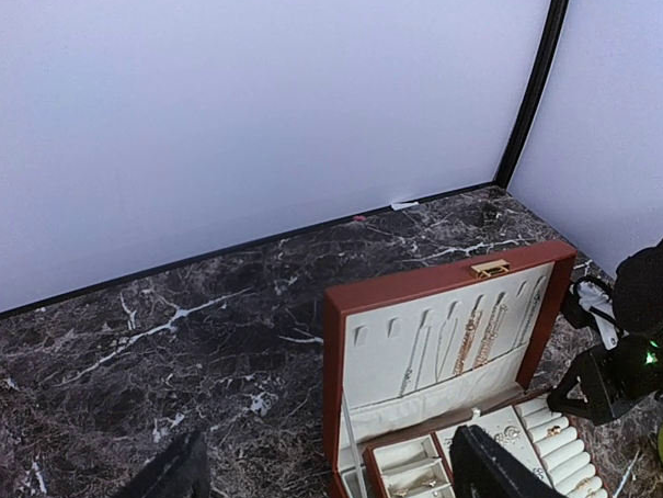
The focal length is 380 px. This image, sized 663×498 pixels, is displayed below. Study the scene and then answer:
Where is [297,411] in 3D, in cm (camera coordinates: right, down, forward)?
(-3.6, 17.5, 37.9)

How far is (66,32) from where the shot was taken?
283 mm

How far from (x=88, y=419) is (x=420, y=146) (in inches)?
26.63

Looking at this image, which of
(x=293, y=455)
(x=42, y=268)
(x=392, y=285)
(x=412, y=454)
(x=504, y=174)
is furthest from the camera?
(x=504, y=174)

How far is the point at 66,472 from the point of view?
272 mm

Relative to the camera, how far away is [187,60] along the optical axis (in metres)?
0.38

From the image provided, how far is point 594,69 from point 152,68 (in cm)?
81.7

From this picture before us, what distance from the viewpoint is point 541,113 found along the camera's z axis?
75.5 cm

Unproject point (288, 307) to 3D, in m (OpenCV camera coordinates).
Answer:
(-0.056, 0.077, 0.490)

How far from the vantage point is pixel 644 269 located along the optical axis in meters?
0.18

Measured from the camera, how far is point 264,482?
314mm

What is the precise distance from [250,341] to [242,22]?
388mm

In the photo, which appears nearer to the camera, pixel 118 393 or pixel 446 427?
pixel 446 427

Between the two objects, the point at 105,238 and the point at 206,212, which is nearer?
the point at 105,238

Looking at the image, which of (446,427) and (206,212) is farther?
(206,212)

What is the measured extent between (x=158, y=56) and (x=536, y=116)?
2.647ft

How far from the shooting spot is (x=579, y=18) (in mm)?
582

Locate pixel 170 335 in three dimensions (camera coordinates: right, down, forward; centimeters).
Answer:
(-20.0, 10.7, 43.1)

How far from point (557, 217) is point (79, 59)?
0.96 metres

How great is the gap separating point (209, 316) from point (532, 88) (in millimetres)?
819

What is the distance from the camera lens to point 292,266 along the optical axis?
552mm

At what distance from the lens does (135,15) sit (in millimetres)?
316

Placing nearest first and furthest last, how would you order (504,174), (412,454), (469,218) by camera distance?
(412,454), (469,218), (504,174)
